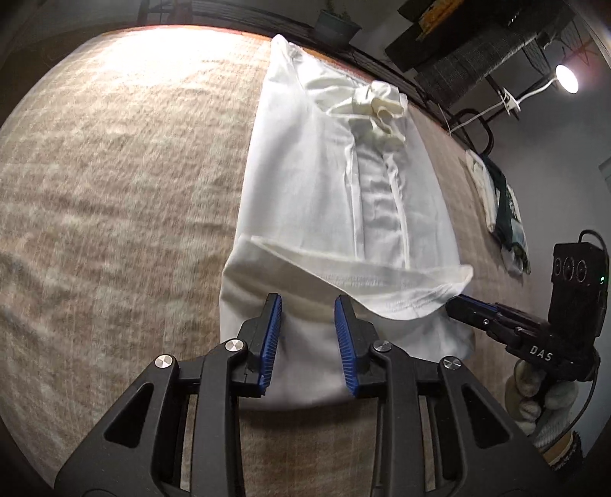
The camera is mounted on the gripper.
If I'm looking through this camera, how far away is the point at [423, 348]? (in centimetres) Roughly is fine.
About 16 cm
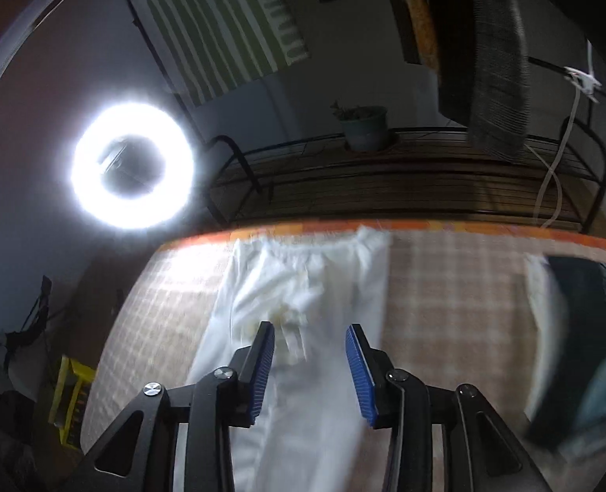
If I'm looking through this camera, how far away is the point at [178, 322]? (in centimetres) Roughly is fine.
About 37 cm
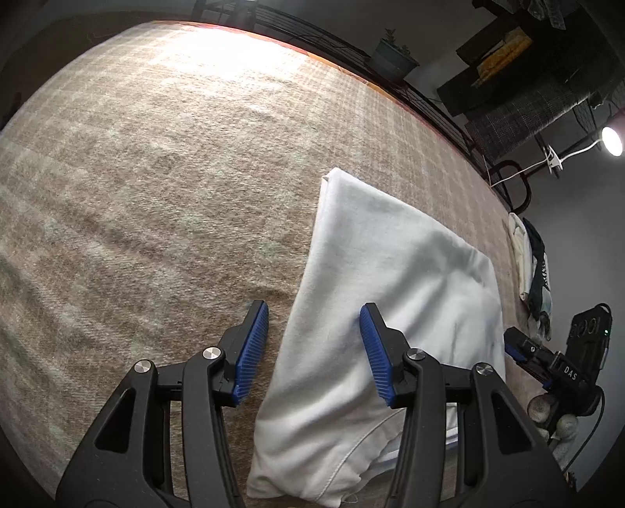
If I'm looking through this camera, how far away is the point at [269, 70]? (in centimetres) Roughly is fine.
About 21 cm
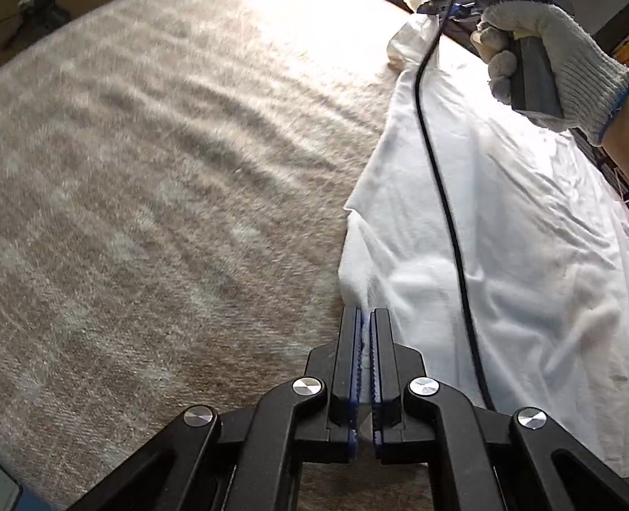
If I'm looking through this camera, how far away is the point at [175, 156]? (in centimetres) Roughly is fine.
About 18 cm
